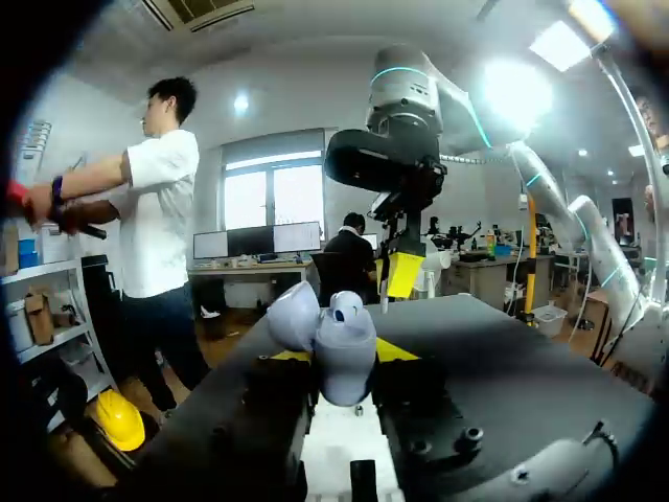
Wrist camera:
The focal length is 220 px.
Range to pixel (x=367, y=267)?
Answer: It's about 181.1 centimeters away.
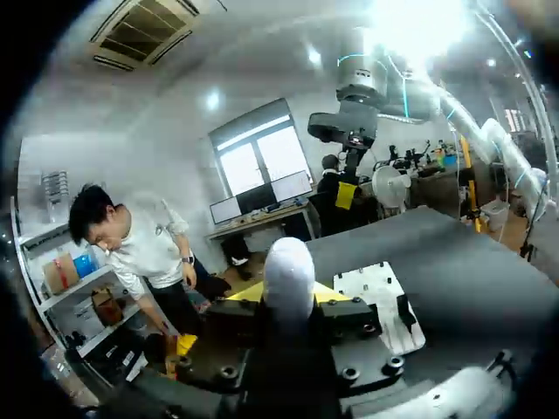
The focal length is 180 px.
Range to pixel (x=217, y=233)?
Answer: It's about 267.9 centimeters away.
